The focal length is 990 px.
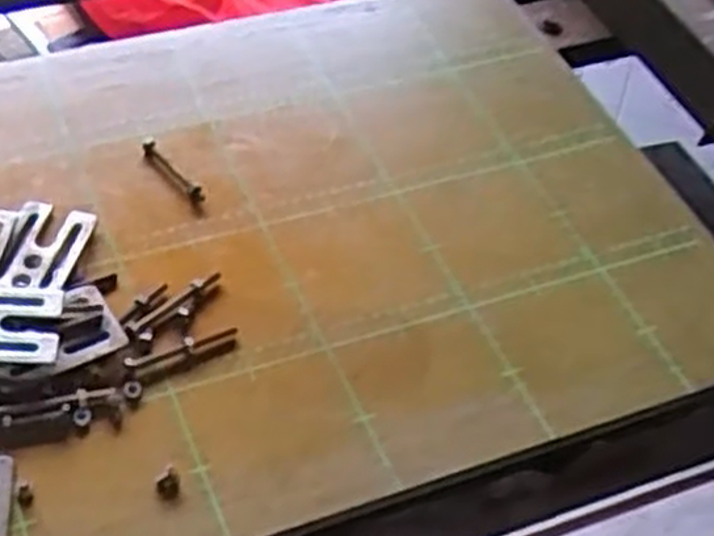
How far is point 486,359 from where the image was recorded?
63.6cm

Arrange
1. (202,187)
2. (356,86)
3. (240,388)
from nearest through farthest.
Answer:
1. (240,388)
2. (202,187)
3. (356,86)

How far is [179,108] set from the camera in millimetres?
713

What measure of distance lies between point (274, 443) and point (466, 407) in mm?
119

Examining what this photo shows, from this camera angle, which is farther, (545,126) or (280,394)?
(545,126)

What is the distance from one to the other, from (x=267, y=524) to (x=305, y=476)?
37 mm

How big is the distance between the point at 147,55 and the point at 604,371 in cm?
39.0

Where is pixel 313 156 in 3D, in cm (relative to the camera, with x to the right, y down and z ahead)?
(-3.2, -7.8, 70.1)

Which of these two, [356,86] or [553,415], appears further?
[356,86]

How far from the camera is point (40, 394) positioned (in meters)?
0.54

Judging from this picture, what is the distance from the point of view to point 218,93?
72.6 cm

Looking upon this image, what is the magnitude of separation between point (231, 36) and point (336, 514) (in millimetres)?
388

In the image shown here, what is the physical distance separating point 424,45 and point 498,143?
11.1cm

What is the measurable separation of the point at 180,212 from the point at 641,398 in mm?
309

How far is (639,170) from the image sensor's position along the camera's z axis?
0.75 meters

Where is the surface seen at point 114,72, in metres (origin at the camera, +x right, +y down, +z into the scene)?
(-0.180, -0.146, 0.719)

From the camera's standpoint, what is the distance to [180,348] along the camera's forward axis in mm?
587

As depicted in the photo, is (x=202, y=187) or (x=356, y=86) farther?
(x=356, y=86)

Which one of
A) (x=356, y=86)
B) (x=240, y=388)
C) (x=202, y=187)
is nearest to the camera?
(x=240, y=388)

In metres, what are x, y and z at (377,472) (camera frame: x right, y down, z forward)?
(0.010, 0.115, 0.572)

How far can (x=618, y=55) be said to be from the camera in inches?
35.24

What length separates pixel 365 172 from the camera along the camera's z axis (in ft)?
2.31

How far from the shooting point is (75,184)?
65.6 cm
